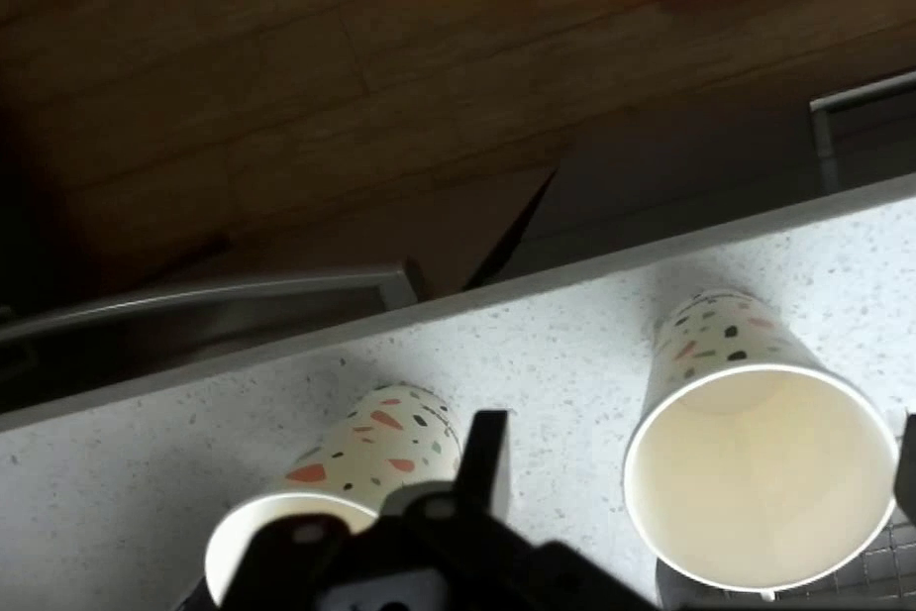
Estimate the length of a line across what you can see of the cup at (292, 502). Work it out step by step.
Real size ≈ 12.2 cm
Edge pixels: (205, 552), (450, 413)
Size in pixels = √((450 - 205)² + (552 - 413)²) = 282 px
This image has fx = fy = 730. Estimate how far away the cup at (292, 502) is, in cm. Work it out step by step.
Distance from the camera = focal length · real size / size in pixels = 730 · 12.2 / 282 = 31.6 cm
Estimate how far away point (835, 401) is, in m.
0.259
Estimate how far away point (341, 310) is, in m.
0.431
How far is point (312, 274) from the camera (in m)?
0.425
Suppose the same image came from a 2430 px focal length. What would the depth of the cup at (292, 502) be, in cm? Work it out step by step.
Distance from the camera = focal length · real size / size in pixels = 2430 · 12.2 / 282 = 105.1 cm
